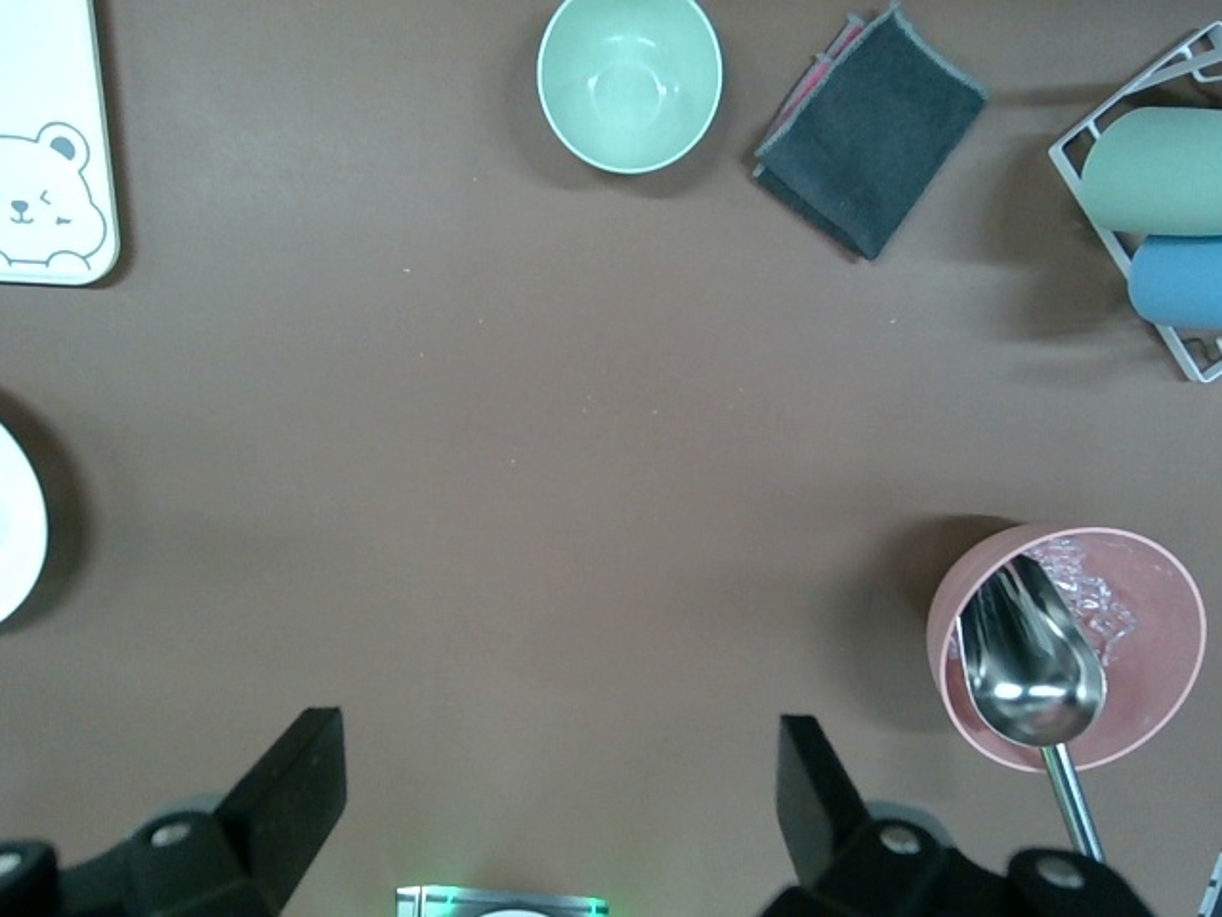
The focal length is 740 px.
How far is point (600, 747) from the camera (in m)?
0.647
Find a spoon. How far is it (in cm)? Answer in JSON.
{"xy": [1037, 682], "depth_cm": 56.2}
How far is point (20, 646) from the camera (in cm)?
61.1
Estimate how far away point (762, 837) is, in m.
0.673
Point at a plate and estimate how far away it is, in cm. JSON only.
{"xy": [23, 507], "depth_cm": 56.1}
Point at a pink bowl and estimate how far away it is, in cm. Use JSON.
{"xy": [1156, 663], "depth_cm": 58.2}
